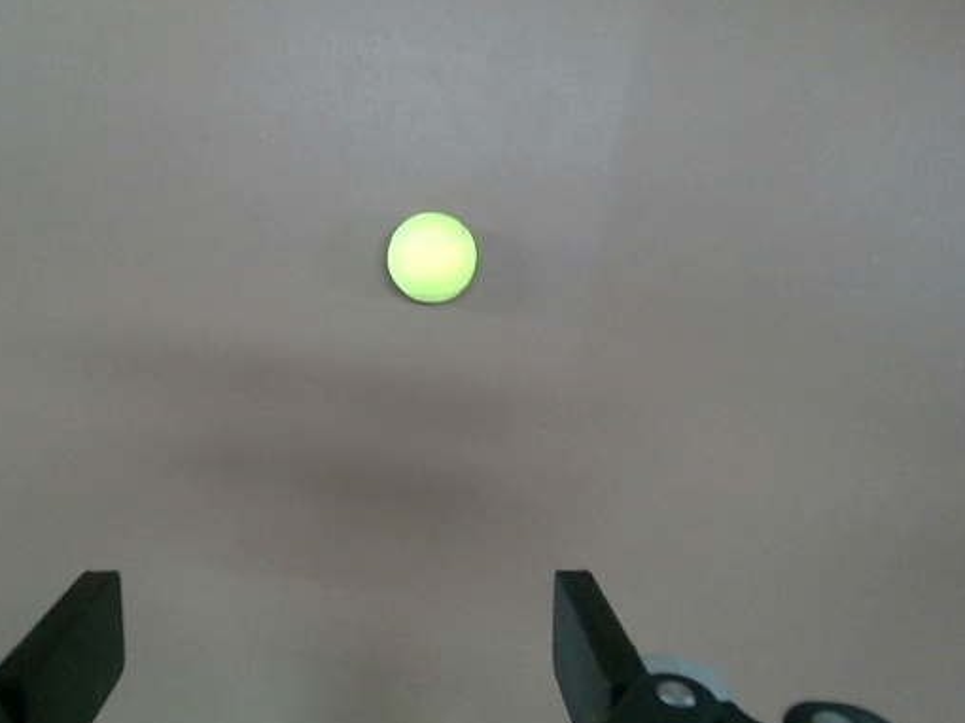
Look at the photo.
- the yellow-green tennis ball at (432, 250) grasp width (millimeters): 63
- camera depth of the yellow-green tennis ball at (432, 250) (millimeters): 527
